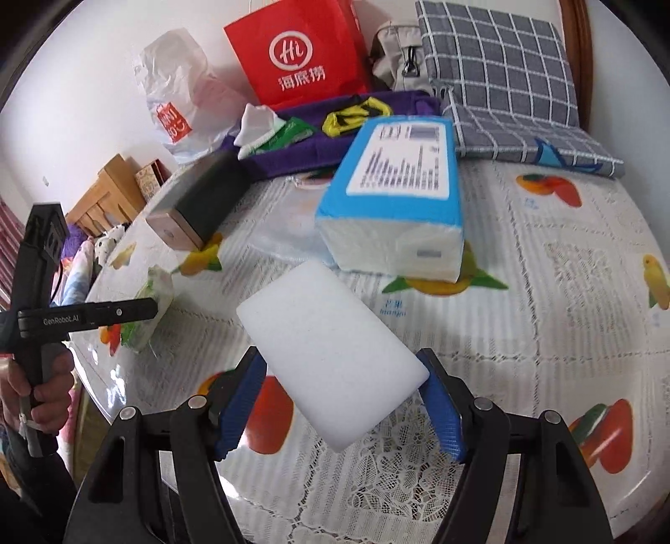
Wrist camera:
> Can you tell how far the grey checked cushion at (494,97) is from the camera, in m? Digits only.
0.256
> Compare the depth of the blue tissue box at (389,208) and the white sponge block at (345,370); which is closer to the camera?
white sponge block
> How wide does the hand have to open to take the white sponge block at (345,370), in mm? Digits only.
48
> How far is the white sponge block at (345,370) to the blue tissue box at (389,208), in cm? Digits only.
9.1
